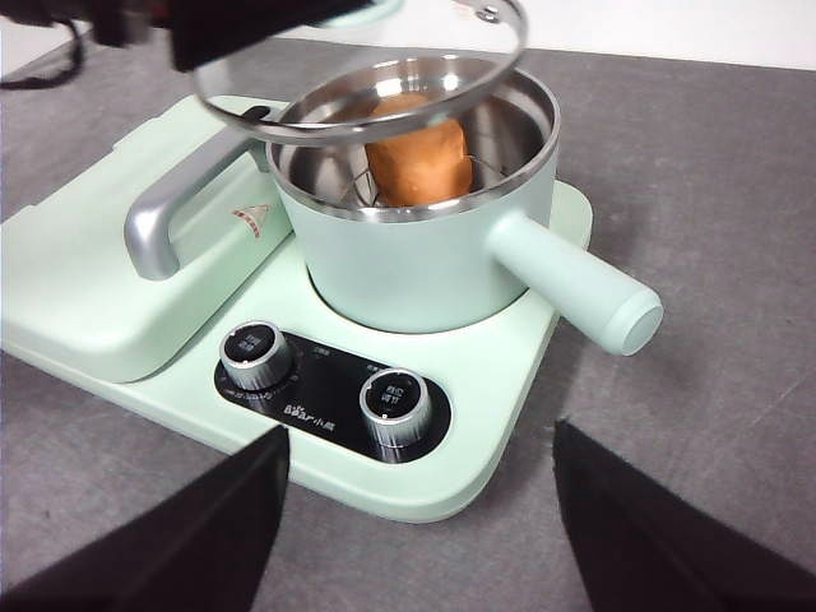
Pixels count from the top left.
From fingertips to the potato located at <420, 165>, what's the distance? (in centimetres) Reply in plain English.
roughly 20.4 centimetres

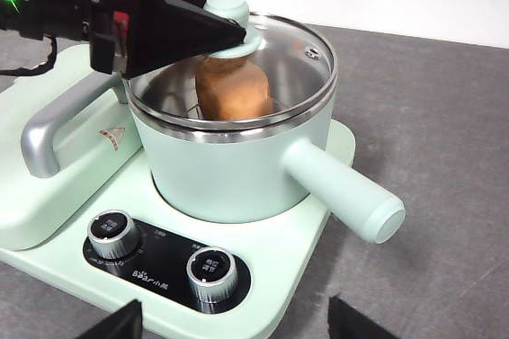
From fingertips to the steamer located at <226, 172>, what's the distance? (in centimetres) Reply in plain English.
roughly 16.7 centimetres

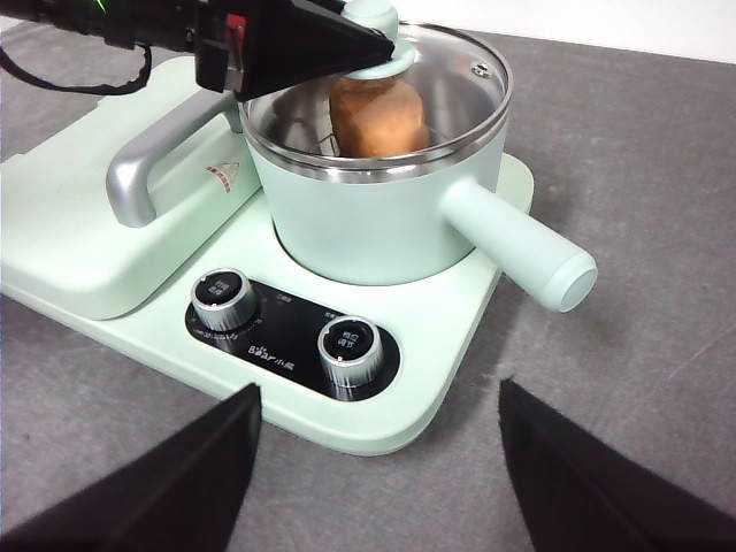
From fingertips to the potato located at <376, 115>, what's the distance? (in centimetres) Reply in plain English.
roughly 21.3 centimetres

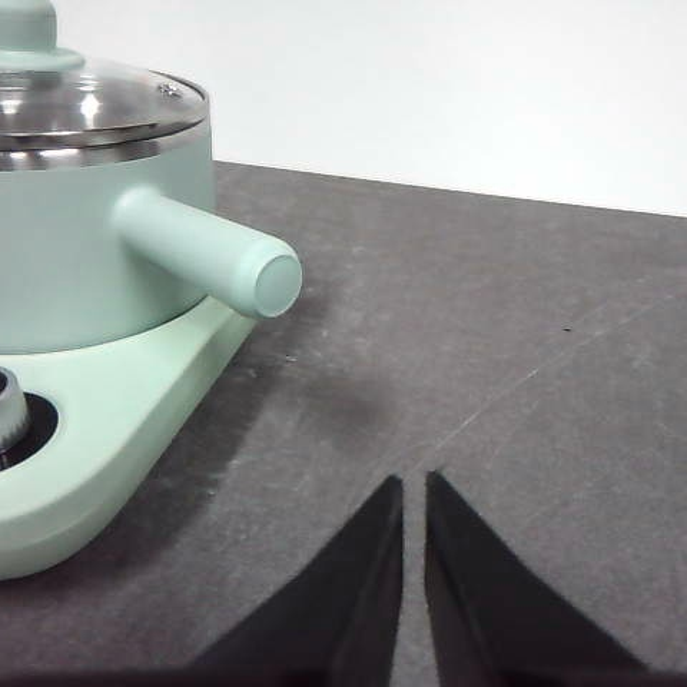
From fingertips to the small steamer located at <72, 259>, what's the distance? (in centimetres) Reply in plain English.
roughly 21.1 centimetres

